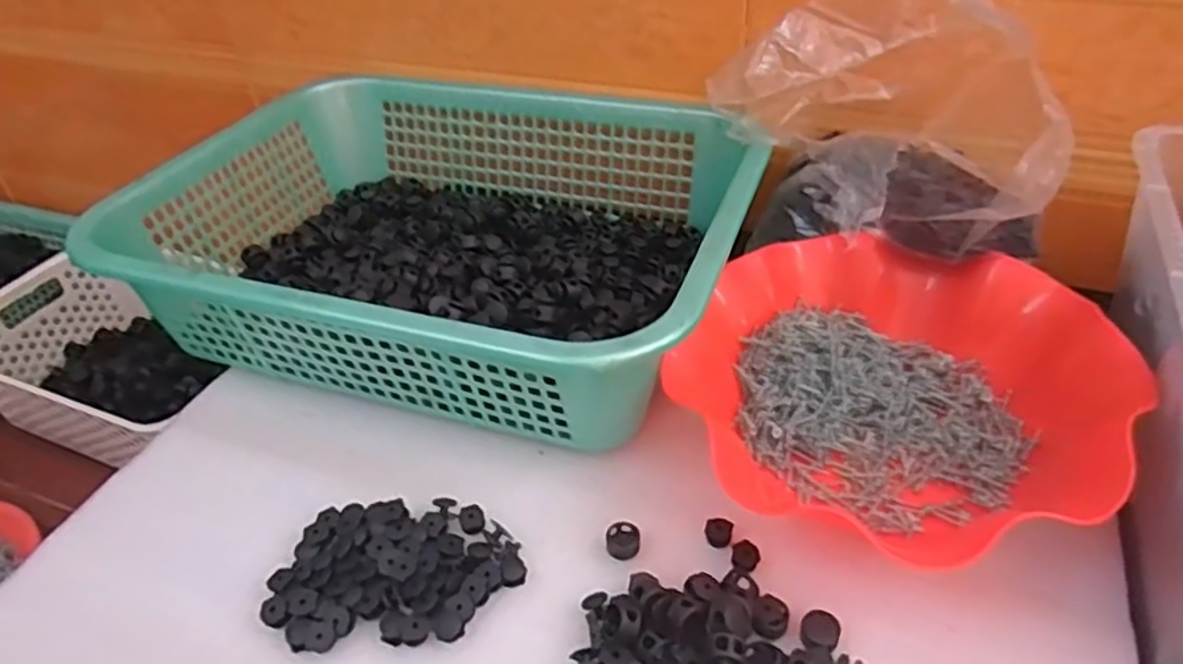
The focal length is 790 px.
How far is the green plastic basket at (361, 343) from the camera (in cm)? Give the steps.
Edge pixels: (105, 198), (687, 335)
Physical size ≈ 40.9 cm
Apparent size = √((687 - 105)² + (335 - 198)²) = 598 px
Distance from the camera = focal length · physical size / apparent size = 790 · 40.9 / 598 = 54.0 cm
